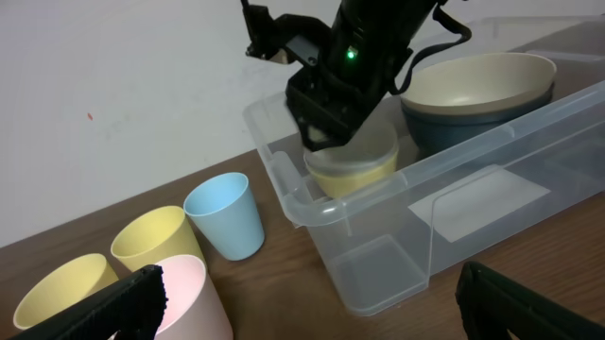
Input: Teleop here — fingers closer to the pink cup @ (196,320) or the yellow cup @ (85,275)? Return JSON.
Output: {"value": "pink cup"}
